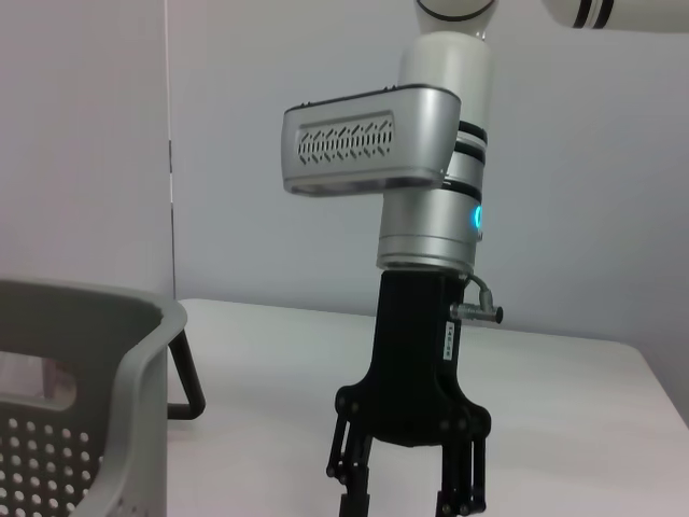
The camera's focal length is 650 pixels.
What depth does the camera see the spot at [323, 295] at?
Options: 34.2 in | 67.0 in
34.2 in
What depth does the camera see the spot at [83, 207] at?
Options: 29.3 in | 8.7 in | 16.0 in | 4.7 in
29.3 in
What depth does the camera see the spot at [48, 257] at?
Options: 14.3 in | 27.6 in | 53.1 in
27.6 in
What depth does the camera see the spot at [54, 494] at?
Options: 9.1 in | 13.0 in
13.0 in
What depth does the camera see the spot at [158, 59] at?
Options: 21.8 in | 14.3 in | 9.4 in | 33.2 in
33.2 in
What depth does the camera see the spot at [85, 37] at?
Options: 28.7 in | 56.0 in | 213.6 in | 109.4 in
28.7 in
